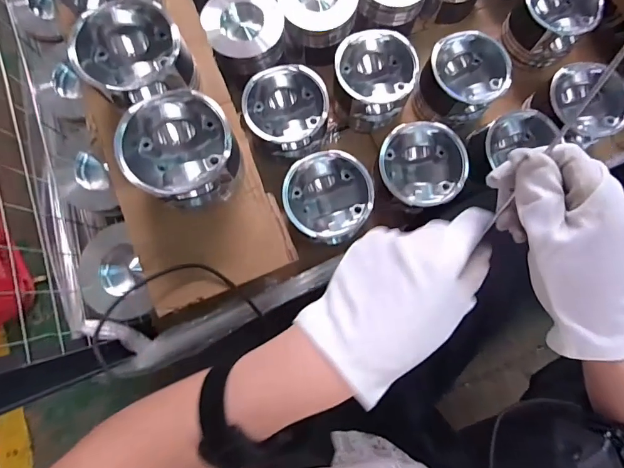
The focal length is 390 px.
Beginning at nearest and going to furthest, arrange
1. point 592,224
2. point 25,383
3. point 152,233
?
point 592,224
point 25,383
point 152,233

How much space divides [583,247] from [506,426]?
0.329 meters

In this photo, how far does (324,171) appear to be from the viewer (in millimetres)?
512

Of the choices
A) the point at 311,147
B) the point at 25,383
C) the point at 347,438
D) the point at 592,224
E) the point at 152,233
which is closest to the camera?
the point at 592,224

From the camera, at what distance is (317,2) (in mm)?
546

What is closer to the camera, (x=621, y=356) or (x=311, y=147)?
(x=621, y=356)

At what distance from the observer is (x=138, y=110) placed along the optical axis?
399 mm

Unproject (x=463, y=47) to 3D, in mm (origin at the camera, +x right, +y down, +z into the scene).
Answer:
(217, -267, 531)

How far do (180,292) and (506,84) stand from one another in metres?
0.510

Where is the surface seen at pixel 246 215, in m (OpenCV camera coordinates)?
(-0.079, -0.025, 0.488)

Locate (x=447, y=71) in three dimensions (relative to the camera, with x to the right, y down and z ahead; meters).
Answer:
(0.202, -0.244, 0.557)

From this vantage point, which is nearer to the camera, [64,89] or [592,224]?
[592,224]

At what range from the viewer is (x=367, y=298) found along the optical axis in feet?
0.785

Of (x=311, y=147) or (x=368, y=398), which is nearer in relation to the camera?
(x=368, y=398)

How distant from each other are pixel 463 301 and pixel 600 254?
0.081 m

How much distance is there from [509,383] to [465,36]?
0.659 metres

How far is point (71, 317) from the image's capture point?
0.494 m

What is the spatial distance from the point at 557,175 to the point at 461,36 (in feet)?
1.283

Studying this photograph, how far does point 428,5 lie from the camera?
60.6cm

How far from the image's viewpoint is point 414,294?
23.4cm

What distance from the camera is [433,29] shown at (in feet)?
2.090

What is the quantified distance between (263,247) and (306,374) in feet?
0.795

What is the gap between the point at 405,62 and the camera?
0.546m
